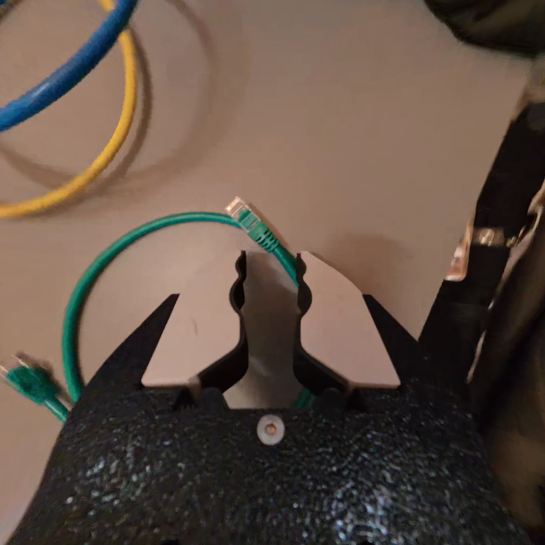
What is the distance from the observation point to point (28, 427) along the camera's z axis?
0.155m

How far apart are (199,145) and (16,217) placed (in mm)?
131

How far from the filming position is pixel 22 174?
152 mm

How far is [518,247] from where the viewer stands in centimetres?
17.9

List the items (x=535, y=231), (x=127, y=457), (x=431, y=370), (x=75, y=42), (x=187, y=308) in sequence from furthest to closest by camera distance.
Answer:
(x=535, y=231) > (x=75, y=42) > (x=187, y=308) > (x=431, y=370) > (x=127, y=457)

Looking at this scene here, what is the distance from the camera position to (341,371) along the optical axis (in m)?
0.065

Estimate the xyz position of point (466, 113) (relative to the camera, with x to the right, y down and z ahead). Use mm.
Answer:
(132, -108, 156)

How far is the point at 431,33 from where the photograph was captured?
15.4 cm

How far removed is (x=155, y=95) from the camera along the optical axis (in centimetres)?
15.3

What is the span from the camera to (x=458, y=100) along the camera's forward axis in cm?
15.6

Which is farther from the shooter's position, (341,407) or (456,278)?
(456,278)

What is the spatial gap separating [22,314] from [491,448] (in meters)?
0.330

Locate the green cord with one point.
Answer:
[97,265]

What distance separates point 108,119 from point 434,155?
0.221 m

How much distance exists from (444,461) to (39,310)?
22.0 centimetres

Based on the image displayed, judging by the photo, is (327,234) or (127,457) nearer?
(127,457)

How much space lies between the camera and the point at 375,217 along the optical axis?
0.157 meters

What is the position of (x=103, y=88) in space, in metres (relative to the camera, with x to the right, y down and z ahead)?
(-0.112, -0.122, 0.152)
